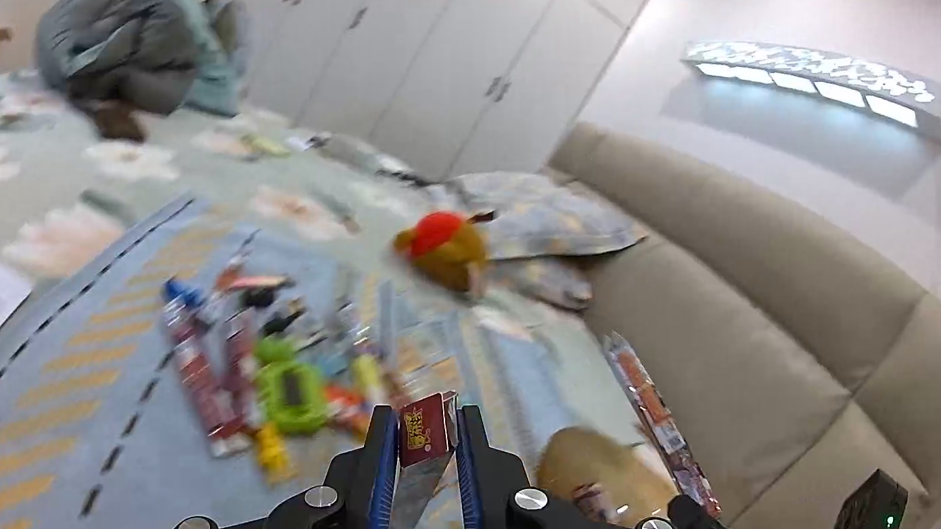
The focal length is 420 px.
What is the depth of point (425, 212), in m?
1.26
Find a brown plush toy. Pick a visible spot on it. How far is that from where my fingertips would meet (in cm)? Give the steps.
Where the fingertips would meet: at (422, 420), depth ≈ 13.1 cm
Brown plush toy: at (445, 247), depth ≈ 75.4 cm
Ahead = object depth - fingertip depth = 75.4 - 13.1 = 62.3 cm
Right of the fingertips ≈ 4.0 cm
Down from the fingertips ≈ -15.4 cm
Straight-line distance = √(ahead² + right² + down²) = √(62.3² + 4.0² + (-15.4)²) = 64.3 cm
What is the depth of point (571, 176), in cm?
157.7
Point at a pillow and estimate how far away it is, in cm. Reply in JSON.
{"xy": [542, 216], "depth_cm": 105.6}
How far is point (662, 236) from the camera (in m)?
1.02
